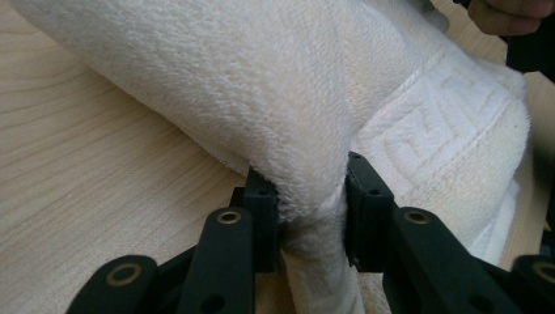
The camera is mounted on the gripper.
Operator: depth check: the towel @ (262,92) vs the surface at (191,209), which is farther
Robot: surface at (191,209)
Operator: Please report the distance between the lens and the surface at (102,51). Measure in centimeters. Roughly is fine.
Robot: 7
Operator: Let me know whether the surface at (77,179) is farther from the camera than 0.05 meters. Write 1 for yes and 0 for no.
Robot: 1
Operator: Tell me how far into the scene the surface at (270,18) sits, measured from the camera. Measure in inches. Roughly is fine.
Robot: 3
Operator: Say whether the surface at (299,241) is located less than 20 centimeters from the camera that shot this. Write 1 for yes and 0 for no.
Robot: 1
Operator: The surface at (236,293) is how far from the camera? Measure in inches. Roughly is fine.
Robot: 2
